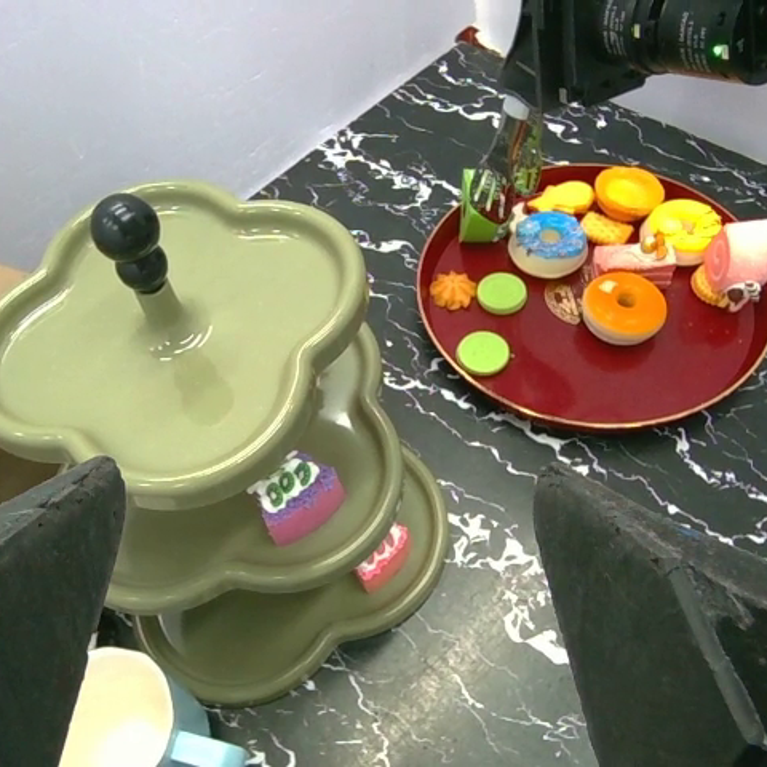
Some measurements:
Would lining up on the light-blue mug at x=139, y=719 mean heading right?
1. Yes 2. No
2
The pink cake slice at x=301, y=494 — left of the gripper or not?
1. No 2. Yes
2
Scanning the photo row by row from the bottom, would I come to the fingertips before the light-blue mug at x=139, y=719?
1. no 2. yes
1
